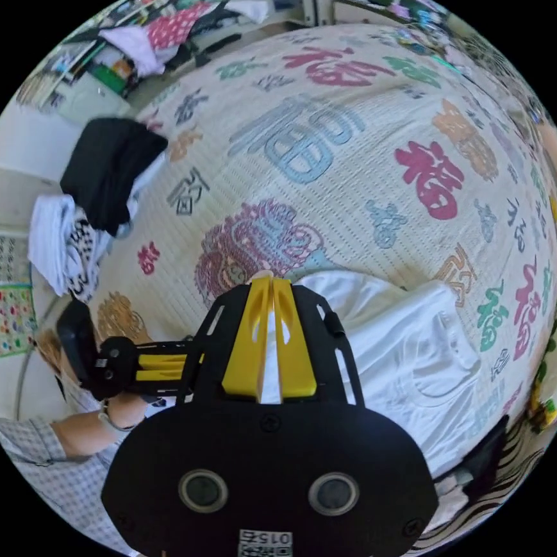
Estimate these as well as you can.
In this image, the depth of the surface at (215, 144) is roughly 0.21 m.
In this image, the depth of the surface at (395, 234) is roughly 0.19 m.
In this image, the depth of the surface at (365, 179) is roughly 0.19 m.
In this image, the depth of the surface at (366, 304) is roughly 0.19 m.
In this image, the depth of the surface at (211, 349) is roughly 0.07 m.
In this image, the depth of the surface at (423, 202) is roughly 0.18 m.
